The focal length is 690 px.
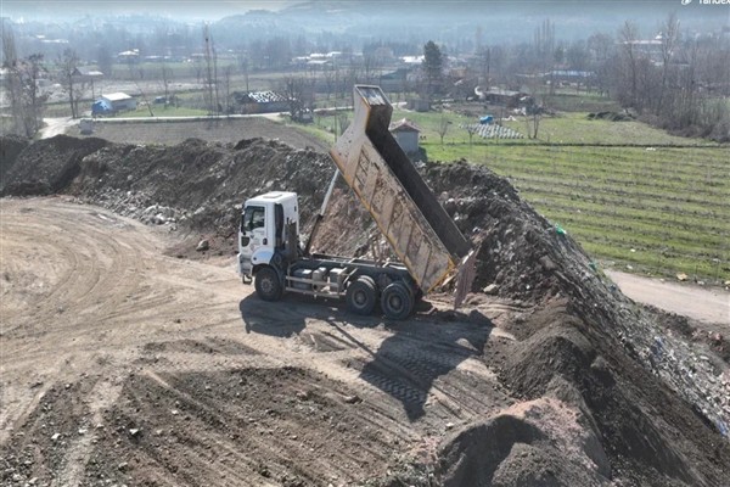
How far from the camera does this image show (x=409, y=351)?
16375mm

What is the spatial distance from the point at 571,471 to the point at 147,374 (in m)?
9.44

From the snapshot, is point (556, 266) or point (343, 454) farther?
point (556, 266)

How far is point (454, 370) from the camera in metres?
15.5

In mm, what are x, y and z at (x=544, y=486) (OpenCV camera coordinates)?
(3107, 4203, 11914)

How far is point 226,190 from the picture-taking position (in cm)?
2914

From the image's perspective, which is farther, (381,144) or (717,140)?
(717,140)

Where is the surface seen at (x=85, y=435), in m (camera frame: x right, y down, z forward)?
(-5.51, 3.78, 13.58)

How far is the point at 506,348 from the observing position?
16266mm

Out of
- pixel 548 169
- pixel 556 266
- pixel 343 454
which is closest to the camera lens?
pixel 343 454

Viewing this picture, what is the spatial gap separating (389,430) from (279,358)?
3.98 m

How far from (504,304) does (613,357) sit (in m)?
3.37

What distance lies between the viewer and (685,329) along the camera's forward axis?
23156mm

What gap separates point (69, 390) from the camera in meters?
15.4

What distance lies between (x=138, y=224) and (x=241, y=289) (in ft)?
34.0

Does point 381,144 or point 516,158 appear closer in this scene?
point 381,144

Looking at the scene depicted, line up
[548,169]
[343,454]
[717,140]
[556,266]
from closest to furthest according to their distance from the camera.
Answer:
1. [343,454]
2. [556,266]
3. [548,169]
4. [717,140]

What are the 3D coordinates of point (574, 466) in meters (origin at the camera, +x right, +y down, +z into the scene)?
(3.78, 4.03, 12.41)

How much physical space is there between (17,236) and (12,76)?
50.4 meters

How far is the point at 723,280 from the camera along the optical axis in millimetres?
28062

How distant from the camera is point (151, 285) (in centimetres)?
2206

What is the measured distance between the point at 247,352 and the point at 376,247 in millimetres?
6324

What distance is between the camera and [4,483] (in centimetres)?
1234
